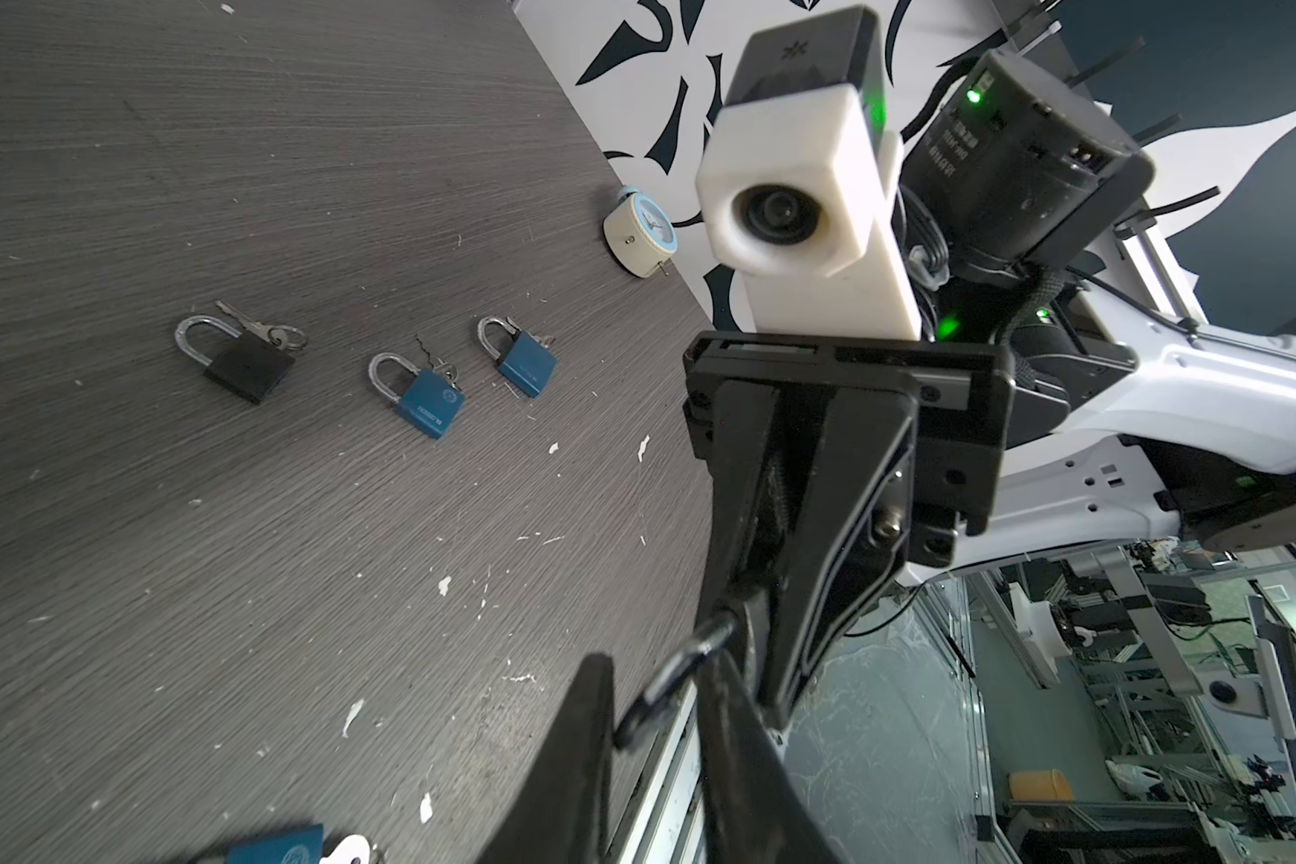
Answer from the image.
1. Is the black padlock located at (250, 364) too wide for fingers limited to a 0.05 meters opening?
No.
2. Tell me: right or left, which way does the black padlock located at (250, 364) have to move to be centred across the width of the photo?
right
